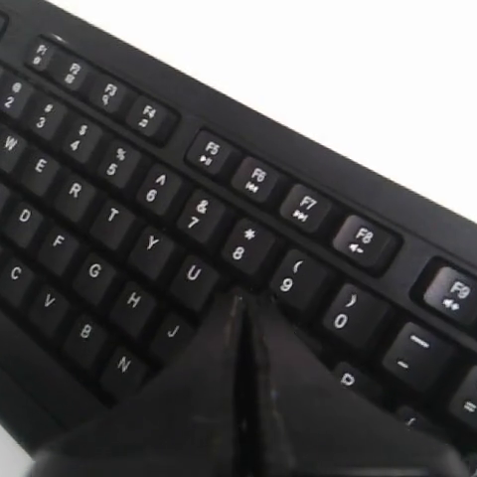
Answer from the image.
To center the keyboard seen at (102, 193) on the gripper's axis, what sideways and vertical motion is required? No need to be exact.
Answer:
The in-plane displacement from the gripper axis to the keyboard seen at (102, 193) amounts to 0.05 m to the left and 0.02 m up.
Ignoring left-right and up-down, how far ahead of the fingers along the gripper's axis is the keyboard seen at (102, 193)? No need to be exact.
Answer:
It's 0.07 m.
